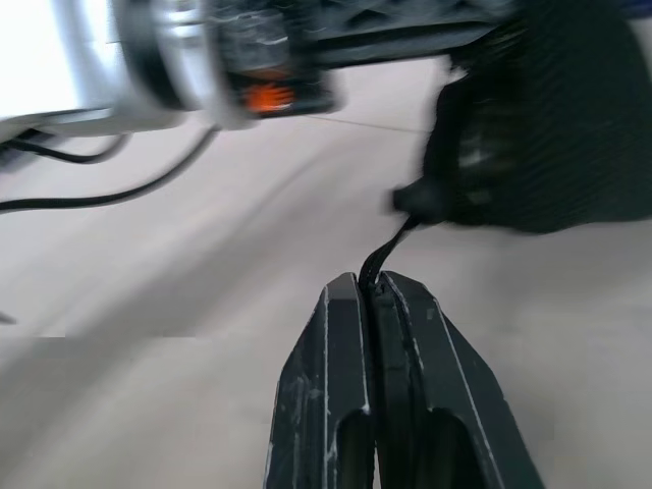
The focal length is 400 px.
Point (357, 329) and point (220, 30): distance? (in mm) Around 91mm.
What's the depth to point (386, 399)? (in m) Around 0.064m.
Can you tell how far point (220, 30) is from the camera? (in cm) That's 11.0cm.
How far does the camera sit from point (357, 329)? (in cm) The camera is 7.0cm from point (357, 329).
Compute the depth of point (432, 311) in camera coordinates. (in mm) The depth is 73mm.
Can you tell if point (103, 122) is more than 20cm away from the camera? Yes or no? No.
